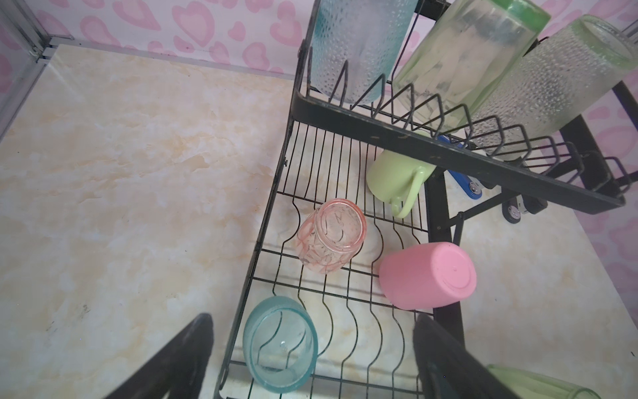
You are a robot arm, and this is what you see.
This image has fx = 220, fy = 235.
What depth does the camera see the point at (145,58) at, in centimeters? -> 44.0 cm.
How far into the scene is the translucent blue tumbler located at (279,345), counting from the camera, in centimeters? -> 29.7 cm.
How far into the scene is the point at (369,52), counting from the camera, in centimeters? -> 17.5 cm.
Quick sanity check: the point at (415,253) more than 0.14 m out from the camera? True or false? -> True.
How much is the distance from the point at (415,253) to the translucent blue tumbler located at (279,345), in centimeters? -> 21.0 cm.
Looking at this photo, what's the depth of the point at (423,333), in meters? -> 0.085 m.
